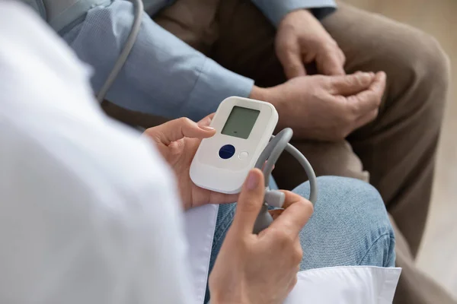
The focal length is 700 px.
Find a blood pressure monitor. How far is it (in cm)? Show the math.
Position in the image: (233, 144)
Edge pixels: (206, 188), (260, 101)
Apparent size = sqrt((260 - 206)**2 + (188 - 101)**2) = 102 px
Real size ~ 12.5 cm
Depth = focal length * real size / apparent size = 700 * 12.5 / 102 = 85.8 cm
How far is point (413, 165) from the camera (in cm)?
120.1
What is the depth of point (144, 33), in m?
0.998
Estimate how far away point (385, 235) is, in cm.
91.4
